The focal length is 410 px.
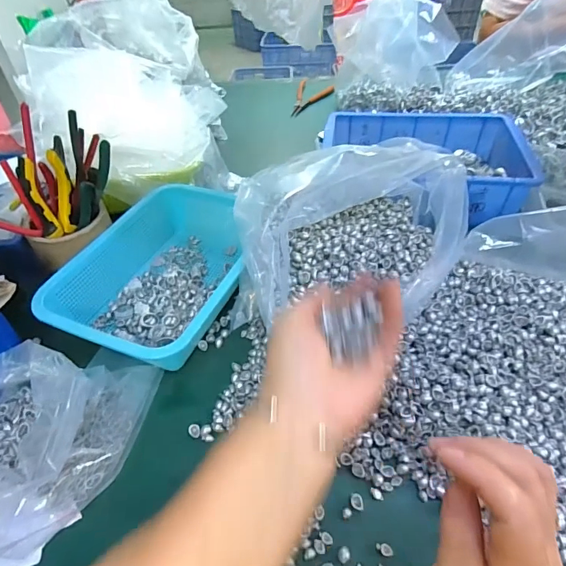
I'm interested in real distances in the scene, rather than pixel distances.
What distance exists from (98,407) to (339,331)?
281 mm

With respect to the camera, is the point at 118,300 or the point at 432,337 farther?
the point at 118,300

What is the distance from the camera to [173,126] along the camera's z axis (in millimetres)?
780

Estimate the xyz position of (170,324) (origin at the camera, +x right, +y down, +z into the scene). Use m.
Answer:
(-0.136, 0.050, 0.490)

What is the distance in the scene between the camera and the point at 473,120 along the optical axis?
2.222 feet

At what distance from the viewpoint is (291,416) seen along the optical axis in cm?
22.2

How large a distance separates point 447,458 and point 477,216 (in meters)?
0.46

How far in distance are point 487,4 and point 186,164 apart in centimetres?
102.4

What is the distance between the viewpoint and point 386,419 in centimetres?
38.8

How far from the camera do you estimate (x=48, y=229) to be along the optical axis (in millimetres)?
477

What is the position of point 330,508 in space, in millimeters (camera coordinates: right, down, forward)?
(41, 192, 346)

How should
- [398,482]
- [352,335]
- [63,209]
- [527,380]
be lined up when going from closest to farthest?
[352,335] → [398,482] → [527,380] → [63,209]

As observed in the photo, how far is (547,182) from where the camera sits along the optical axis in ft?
2.16

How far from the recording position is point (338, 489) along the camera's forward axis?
357 mm

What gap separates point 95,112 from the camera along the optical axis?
687mm

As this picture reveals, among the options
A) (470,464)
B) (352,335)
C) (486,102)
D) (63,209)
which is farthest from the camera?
(486,102)

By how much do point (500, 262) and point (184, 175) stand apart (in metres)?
0.45

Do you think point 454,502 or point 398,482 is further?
point 398,482

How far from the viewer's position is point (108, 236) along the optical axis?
0.51m

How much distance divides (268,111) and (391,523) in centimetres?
79.1

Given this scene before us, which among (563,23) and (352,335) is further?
(563,23)

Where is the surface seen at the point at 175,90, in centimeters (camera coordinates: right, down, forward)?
(-19.9, -35.7, 75.4)

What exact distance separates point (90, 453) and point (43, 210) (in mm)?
268
